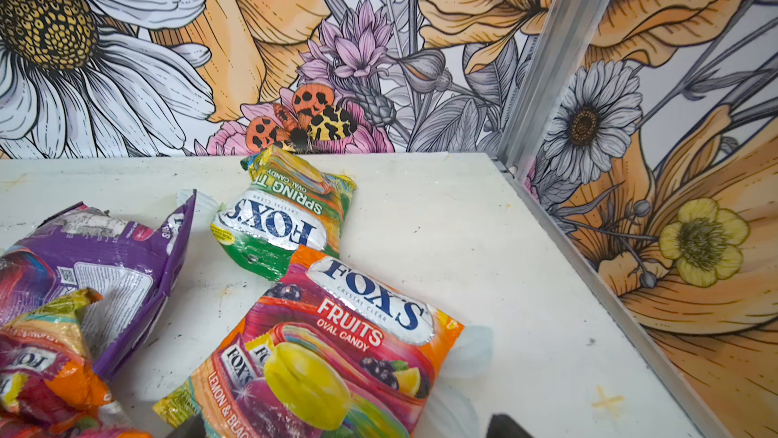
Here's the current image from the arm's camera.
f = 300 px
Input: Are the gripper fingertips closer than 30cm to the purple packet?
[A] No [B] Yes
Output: [B] Yes
